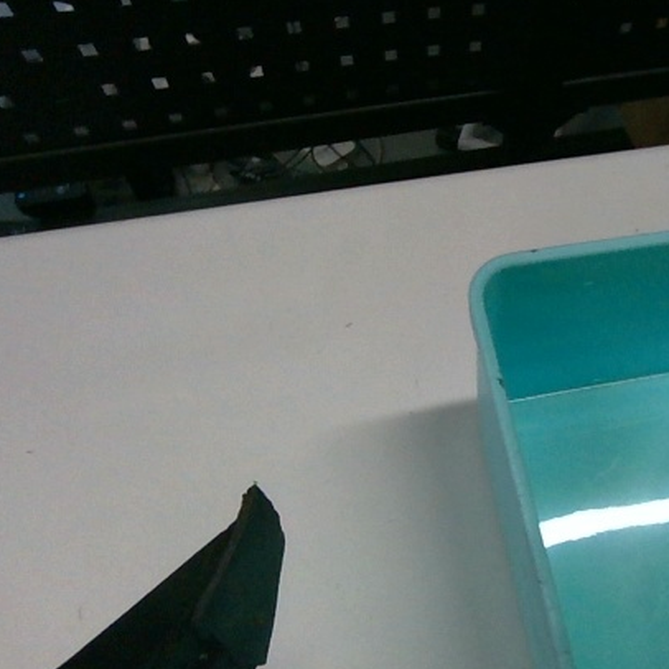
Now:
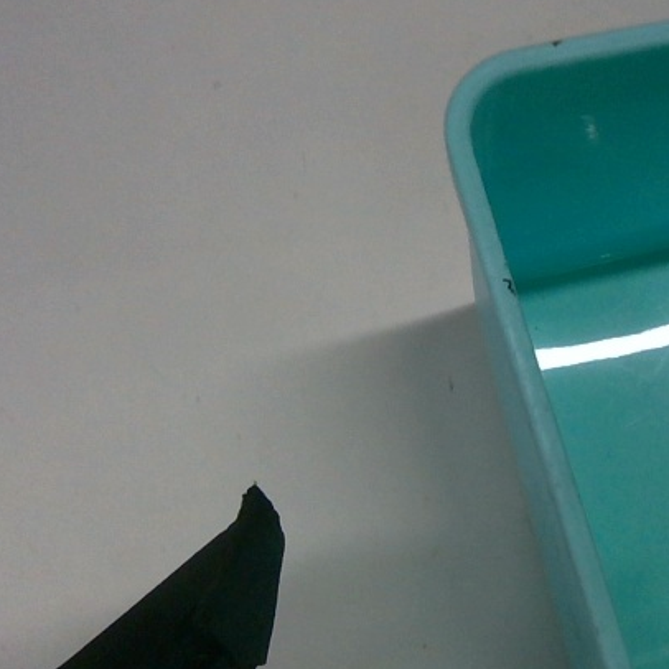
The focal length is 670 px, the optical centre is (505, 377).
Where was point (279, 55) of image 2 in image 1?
[377, 299]
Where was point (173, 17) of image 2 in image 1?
[297, 271]
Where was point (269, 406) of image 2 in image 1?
[375, 590]
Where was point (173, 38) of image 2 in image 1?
[297, 288]
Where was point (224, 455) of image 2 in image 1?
[340, 633]
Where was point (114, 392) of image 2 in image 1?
hidden
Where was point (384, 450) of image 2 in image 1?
[468, 627]
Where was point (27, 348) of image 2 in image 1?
[184, 543]
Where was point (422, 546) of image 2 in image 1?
out of view
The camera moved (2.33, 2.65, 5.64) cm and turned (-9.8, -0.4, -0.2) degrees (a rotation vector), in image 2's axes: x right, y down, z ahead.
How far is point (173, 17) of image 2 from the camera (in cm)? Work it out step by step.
In image 1: (297, 271)
Lens distortion: small
Without the rotation = (297, 271) rotated by (9.8, 0.4, 0.2) degrees = (294, 149)
Shift in y = 149 - 17 = 132 px
Pixels from centre = 149 - 377 = -228 px
Depth = (focal length * move down - pixels from centre * move ahead) / shift = (670 * 2.65 - (-228) * 5.64) / 132 = (1775.5 - (-1285.92)) / 132 = 3061.42 / 132 = 23.2 cm
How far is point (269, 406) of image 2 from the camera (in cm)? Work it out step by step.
In image 1: (375, 590)
Lens distortion: small
Without the rotation = (375, 590) rotated by (9.8, 0.4, 0.2) degrees = (384, 469)
Shift in x = 384 - 269 = 115 px
Pixels from centre = 384 - 505 = -121 px
Depth = (focal length * move right - pixels from centre * move ahead) / shift = (670 * 2.33 - (-121) * 5.64) / 115 = (1561.1 - (-682.44)) / 115 = 2243.54 / 115 = 19.5 cm
